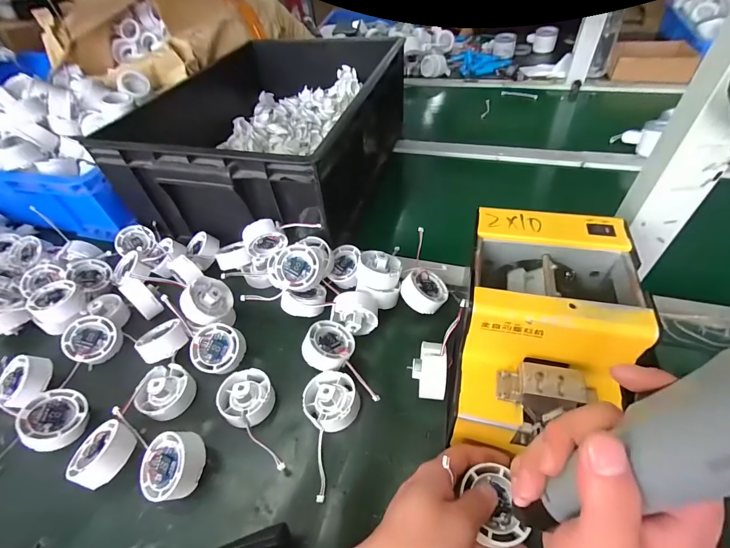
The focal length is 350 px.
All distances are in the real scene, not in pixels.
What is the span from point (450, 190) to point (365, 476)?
103.5cm

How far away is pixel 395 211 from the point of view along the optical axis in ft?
2.543

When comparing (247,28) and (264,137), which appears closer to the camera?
(264,137)

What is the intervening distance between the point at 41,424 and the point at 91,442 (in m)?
0.059

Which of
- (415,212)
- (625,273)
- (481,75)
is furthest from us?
(415,212)

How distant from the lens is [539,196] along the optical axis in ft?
3.549

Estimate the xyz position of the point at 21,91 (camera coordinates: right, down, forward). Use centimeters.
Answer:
(-57.5, -30.5, 59.4)

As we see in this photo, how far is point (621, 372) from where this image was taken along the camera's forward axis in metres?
0.171

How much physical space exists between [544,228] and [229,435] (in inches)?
14.50

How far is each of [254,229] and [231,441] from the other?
9.85 inches

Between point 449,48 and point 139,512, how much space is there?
3.978 feet

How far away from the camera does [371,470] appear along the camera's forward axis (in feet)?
1.045

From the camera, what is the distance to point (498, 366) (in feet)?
0.968

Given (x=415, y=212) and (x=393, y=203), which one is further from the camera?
(x=415, y=212)

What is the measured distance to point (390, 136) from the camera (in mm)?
692

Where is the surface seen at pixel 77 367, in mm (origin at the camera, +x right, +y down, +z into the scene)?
(-336, 109, 414)

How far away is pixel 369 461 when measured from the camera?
12.81 inches

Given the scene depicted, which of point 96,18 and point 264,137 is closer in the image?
point 264,137

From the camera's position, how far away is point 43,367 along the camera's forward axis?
1.300 ft

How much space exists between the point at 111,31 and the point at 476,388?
41.69 inches

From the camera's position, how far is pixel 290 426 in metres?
0.364

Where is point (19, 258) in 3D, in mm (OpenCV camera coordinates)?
(-528, -23, 543)

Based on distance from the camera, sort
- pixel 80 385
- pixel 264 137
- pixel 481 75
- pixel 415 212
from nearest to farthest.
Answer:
pixel 80 385
pixel 264 137
pixel 481 75
pixel 415 212
